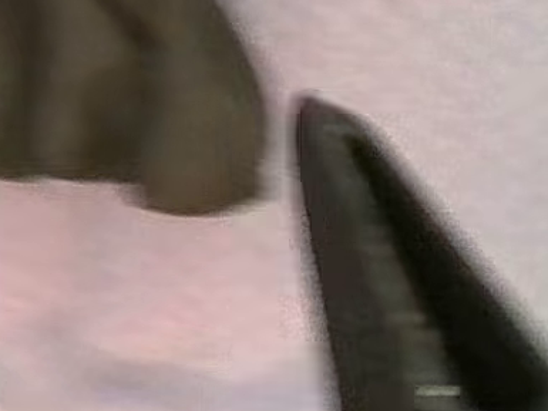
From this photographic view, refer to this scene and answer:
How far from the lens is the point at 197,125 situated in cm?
15.7

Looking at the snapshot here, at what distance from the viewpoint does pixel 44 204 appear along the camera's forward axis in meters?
0.209

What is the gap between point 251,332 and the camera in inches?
9.20

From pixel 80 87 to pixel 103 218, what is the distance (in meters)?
0.058

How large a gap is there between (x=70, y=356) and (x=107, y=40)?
0.098m

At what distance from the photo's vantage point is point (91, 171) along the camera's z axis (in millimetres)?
171

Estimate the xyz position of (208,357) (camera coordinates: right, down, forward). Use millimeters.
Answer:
(-17, 38, 234)

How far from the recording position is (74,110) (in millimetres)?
164

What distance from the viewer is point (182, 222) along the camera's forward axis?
0.219 meters

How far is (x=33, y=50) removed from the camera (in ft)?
0.548

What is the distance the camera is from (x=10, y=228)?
0.694ft

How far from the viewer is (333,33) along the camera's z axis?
0.210 meters

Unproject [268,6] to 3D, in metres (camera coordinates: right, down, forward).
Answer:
(-0.002, -0.044, 0.204)

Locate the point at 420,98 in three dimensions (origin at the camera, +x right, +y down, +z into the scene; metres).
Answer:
(0.032, -0.025, 0.220)
